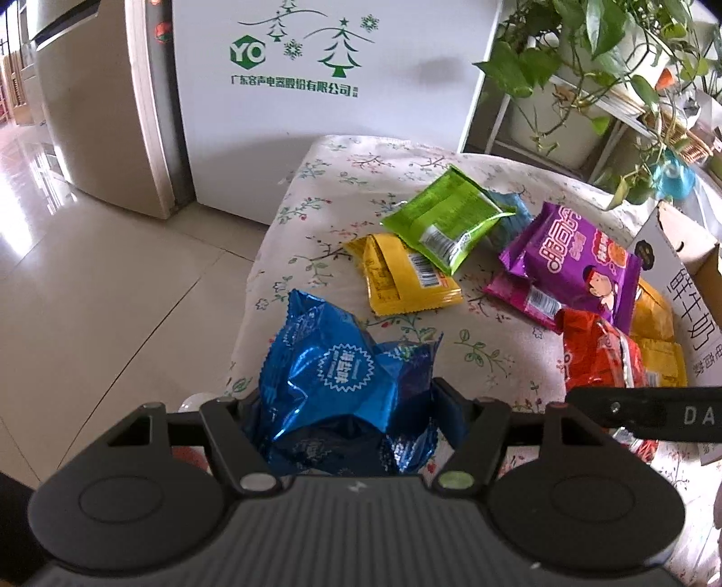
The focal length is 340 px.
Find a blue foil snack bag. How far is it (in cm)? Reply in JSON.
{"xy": [347, 404], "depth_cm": 10.2}
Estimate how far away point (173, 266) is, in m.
0.610
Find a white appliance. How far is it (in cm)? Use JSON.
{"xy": [274, 76], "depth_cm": 41.1}
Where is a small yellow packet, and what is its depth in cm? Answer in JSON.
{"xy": [404, 282], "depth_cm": 22.3}
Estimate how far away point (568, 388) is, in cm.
15.6
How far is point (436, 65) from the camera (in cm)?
33.4
